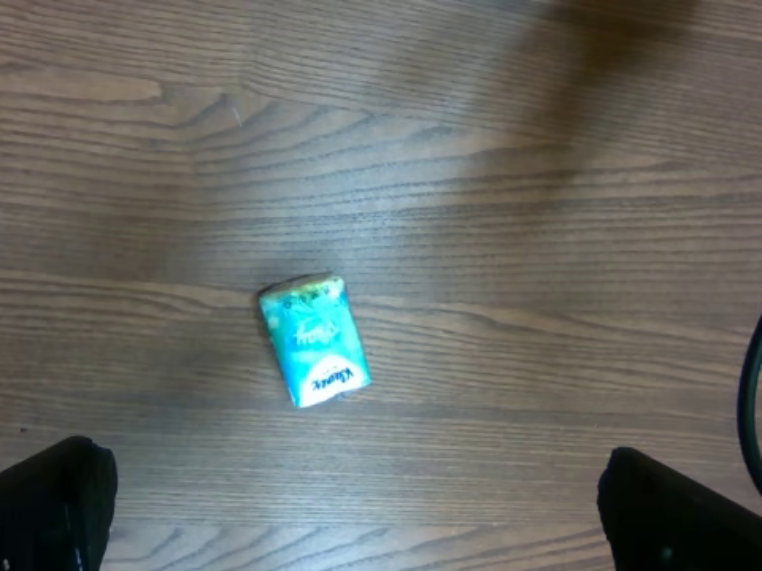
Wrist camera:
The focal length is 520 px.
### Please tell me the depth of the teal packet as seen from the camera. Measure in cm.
31.0

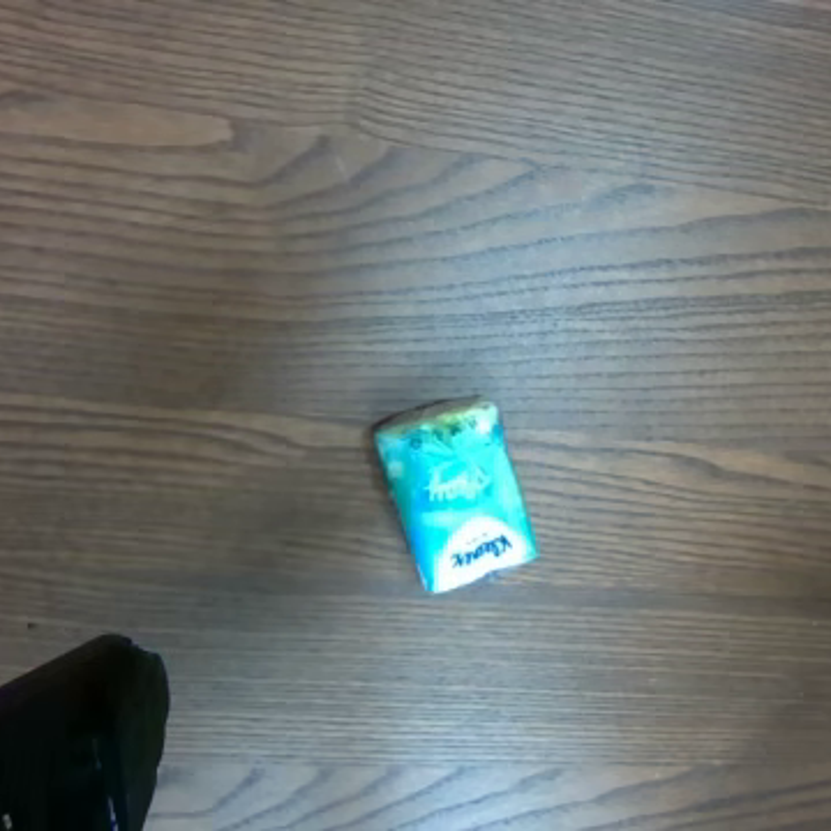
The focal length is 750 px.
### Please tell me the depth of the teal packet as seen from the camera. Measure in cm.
30.9

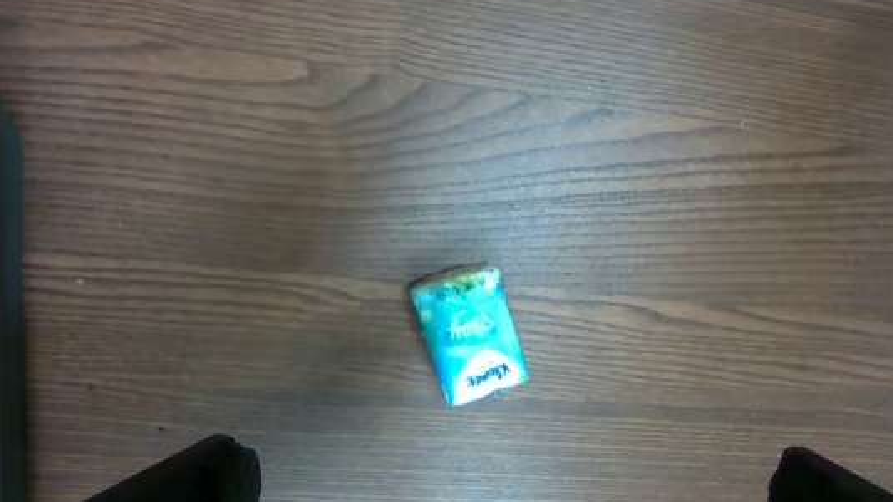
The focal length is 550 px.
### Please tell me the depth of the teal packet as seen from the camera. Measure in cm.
30.9

